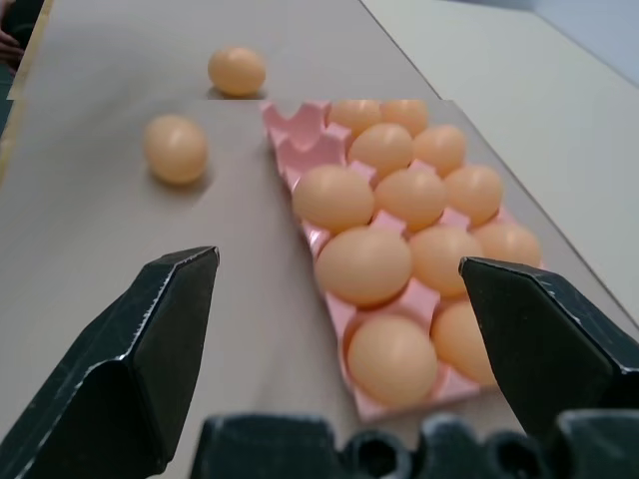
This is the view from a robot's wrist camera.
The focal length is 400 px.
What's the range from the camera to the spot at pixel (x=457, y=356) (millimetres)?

roughly 183 mm

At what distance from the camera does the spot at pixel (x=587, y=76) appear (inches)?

roughly 22.2 in

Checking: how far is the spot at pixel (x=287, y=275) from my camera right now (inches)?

roughly 9.3 in

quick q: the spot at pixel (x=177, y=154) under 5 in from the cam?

no

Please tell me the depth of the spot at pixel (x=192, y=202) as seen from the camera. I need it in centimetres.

roughly 25.6 cm

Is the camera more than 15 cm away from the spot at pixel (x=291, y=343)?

yes

